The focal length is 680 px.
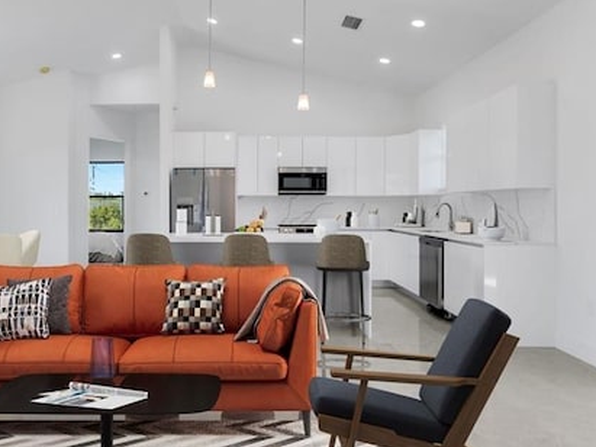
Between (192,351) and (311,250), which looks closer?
(192,351)

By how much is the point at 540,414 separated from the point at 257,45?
6520 millimetres

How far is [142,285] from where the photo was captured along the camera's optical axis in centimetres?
425

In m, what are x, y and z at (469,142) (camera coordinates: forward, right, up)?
(7.23, 1.76, 0.84)

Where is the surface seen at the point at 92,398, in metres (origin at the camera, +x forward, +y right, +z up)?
(2.79, -0.85, -0.72)

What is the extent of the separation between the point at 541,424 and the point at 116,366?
234cm

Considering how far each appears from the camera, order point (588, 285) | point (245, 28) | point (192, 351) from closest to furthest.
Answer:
point (192, 351) → point (588, 285) → point (245, 28)

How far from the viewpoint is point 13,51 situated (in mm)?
8373

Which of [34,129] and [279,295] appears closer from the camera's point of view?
[279,295]

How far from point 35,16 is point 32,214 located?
3194mm

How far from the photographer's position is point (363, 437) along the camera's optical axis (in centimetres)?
290

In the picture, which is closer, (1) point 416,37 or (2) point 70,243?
(1) point 416,37

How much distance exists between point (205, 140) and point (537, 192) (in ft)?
15.2

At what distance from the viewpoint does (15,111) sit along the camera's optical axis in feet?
31.6

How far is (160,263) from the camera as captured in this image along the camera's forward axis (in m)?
6.05

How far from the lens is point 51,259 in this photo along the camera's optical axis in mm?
9543

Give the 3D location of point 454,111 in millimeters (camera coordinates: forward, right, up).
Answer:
(8562, 1914, 1386)

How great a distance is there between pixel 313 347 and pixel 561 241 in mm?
3131

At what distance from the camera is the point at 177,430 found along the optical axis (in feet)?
11.9

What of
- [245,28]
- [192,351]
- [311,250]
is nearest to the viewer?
[192,351]

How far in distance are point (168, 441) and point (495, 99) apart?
4.53 m

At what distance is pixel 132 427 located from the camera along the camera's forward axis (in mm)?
3627

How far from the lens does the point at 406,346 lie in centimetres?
598
